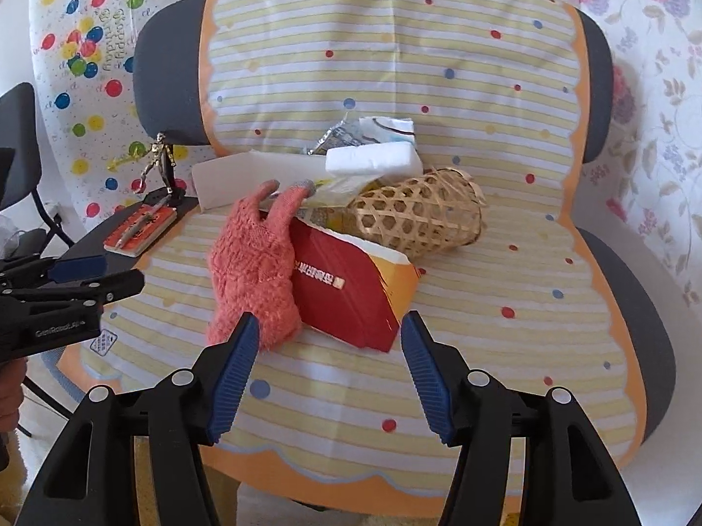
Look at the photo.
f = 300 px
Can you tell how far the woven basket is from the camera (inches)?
10.1
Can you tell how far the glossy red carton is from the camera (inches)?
8.9
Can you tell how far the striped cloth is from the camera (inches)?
7.8
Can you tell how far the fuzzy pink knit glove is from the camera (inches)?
9.4
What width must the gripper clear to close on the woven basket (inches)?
2.9
